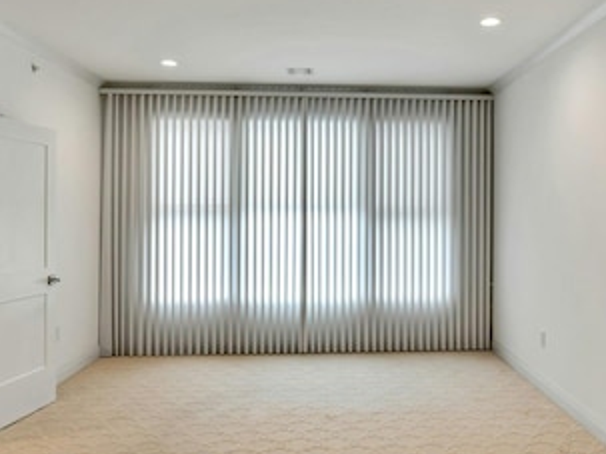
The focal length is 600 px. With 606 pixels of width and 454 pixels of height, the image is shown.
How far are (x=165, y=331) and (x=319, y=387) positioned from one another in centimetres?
197

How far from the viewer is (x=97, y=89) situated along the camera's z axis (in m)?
6.06

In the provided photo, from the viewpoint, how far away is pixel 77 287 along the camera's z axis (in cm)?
570

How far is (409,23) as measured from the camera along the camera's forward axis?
395 cm

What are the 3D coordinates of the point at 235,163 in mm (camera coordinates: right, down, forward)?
(-650, -653, 6148)

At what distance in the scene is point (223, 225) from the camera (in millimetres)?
6203

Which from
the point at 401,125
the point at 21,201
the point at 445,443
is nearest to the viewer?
the point at 445,443

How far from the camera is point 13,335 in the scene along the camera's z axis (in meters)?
4.40

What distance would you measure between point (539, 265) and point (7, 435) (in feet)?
13.1

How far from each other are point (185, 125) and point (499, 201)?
3.24 meters

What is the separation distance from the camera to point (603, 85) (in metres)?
3.52

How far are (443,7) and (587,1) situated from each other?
0.88 metres

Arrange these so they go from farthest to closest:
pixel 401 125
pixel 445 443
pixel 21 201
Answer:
pixel 401 125 → pixel 21 201 → pixel 445 443

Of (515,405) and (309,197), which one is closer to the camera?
(515,405)

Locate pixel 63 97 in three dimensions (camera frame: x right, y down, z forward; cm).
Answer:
(-199, -111, 534)

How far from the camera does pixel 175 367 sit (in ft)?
19.0

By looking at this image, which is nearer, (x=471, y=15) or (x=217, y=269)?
(x=471, y=15)

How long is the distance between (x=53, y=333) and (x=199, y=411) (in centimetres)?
129

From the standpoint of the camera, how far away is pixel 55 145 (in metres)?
4.91

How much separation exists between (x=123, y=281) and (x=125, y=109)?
171 cm

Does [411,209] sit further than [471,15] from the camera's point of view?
Yes

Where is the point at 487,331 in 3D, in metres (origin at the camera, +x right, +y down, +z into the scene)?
(1.94, 1.09, 6.06)

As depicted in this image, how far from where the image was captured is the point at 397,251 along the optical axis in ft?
20.0
